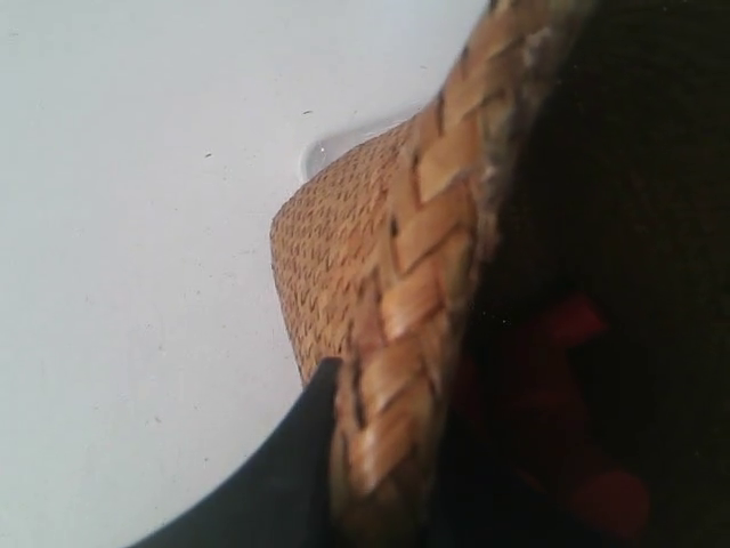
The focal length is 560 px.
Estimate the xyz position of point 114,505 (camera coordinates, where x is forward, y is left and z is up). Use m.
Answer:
(0.354, 0.155, -0.160)

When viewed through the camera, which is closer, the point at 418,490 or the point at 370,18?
the point at 418,490

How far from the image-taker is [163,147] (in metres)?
0.404

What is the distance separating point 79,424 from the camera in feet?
1.169

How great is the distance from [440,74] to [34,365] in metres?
0.363

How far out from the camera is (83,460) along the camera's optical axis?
1.161 feet

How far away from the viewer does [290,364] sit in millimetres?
387

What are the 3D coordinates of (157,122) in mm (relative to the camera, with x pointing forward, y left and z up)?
(408, 148, 91)

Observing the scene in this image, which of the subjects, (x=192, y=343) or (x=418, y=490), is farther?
(x=192, y=343)

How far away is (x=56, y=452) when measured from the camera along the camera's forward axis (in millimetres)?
352

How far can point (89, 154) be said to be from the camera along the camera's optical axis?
392mm

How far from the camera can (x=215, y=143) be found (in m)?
0.413

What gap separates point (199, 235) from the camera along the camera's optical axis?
0.394 meters

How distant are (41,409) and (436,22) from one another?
1.345 feet

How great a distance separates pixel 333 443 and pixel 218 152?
35.9cm

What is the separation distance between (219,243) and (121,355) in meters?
0.096

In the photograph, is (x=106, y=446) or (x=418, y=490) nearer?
(x=418, y=490)

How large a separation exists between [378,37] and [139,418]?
13.31 inches

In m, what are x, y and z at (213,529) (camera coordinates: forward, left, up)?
(0.061, 0.016, -0.030)

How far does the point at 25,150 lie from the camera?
1.262 ft

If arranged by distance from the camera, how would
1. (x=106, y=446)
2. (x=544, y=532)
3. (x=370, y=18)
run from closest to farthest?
(x=544, y=532)
(x=106, y=446)
(x=370, y=18)

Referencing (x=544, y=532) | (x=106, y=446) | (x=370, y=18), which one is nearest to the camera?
(x=544, y=532)

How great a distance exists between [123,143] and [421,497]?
1.273 feet
